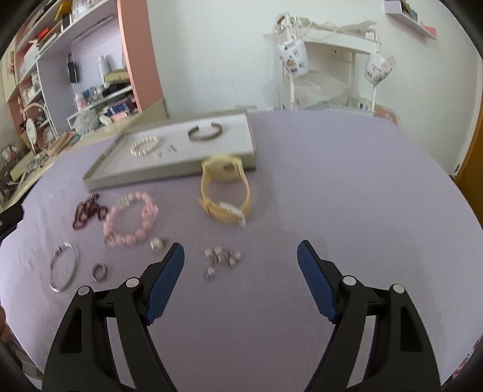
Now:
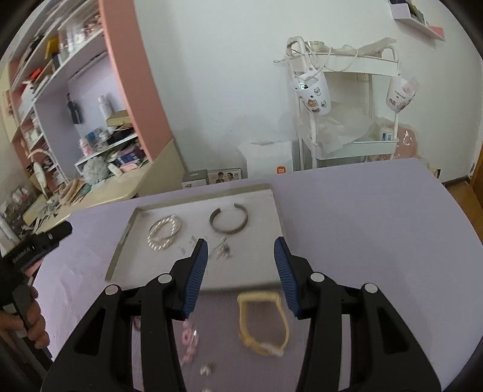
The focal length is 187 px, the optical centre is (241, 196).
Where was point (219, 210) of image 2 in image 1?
[197, 128]
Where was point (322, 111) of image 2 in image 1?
[300, 71]
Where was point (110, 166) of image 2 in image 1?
[101, 117]
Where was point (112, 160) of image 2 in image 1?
[104, 113]
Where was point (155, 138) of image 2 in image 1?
[146, 93]
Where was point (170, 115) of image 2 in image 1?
[163, 76]
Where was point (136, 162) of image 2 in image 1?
[127, 112]
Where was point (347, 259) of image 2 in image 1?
[312, 158]
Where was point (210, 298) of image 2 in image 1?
[177, 181]
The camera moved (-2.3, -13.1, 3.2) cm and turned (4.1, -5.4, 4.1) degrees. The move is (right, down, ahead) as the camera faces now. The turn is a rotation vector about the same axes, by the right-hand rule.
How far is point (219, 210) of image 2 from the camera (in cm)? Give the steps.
Match in image 1: (197, 128)
Lens distortion: too large to triangulate
Estimated depth ~ 33.2 cm
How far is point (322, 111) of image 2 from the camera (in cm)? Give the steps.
Match in image 1: (300, 71)
Lens distortion: too large to triangulate
Estimated depth ~ 42.6 cm
